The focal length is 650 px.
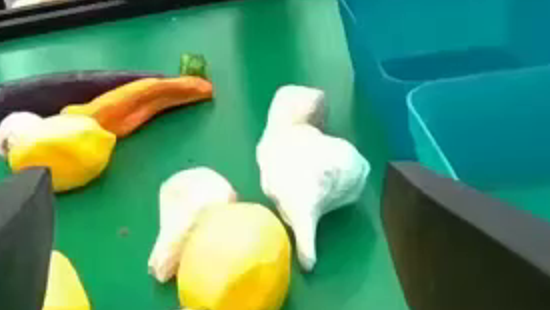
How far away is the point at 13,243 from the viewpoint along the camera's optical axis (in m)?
0.085

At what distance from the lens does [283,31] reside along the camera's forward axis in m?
0.650

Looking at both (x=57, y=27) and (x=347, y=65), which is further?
(x=57, y=27)

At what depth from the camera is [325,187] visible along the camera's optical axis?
0.354 metres

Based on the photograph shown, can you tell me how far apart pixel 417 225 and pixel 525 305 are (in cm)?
2.3

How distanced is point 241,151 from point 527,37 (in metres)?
0.218

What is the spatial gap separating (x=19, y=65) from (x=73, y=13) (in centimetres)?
11.5

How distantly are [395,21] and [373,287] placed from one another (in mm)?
258

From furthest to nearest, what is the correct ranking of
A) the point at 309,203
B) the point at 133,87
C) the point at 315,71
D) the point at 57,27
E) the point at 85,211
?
the point at 57,27
the point at 315,71
the point at 133,87
the point at 85,211
the point at 309,203

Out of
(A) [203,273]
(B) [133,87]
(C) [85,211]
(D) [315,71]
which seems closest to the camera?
(A) [203,273]

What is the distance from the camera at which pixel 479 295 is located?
0.087 metres

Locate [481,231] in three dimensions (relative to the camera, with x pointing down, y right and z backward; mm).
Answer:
(9, 24, -87)

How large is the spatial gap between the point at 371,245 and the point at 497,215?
28.2 cm

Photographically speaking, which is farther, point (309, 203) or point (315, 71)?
point (315, 71)

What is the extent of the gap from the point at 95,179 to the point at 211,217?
0.529ft

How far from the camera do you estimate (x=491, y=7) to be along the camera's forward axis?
20.77 inches

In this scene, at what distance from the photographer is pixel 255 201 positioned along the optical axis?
0.415 m

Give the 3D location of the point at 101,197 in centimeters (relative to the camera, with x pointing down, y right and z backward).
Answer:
(2.9, -11.9, -43.6)

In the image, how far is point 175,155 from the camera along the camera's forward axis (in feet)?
1.548

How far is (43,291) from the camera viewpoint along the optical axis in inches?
4.01

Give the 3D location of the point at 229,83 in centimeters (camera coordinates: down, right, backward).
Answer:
(-6.2, -4.1, -56.3)

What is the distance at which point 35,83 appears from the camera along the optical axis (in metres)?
0.527

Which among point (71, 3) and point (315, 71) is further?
point (71, 3)
